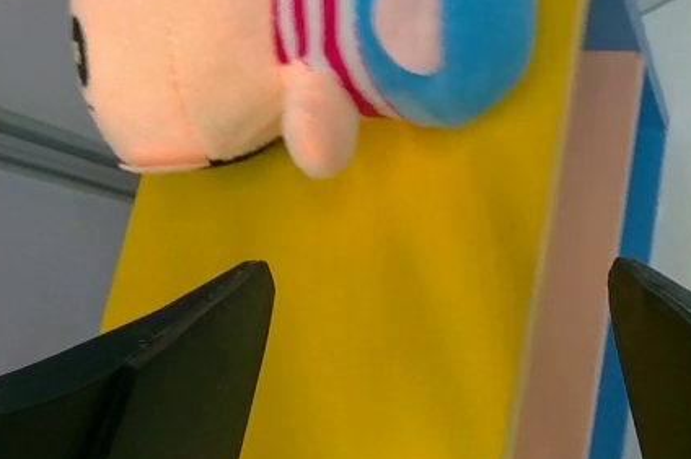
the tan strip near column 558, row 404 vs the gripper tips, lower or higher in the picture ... lower
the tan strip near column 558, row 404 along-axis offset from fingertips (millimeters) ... 48
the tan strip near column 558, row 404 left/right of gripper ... right
